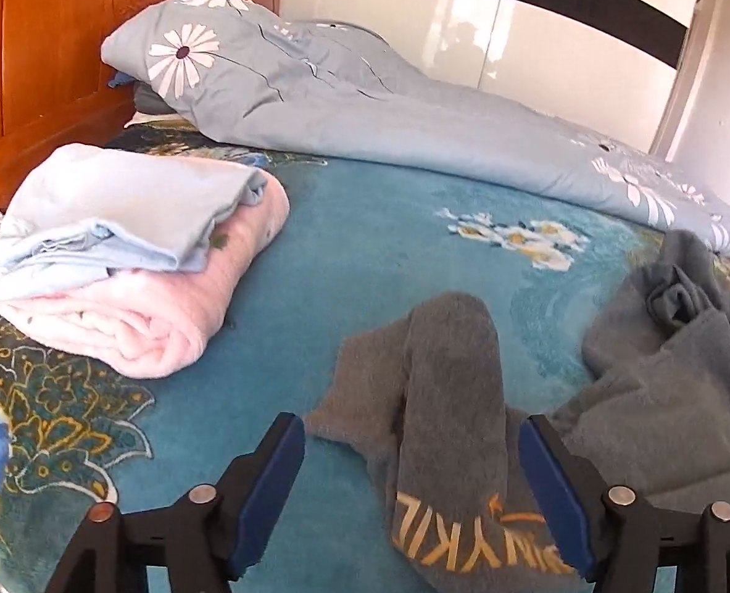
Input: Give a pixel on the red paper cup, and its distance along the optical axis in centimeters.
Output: I can't spot any red paper cup.
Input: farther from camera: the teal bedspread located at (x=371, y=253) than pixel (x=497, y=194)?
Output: no
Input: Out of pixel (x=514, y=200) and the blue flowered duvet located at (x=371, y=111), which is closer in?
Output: Pixel (x=514, y=200) sits closer.
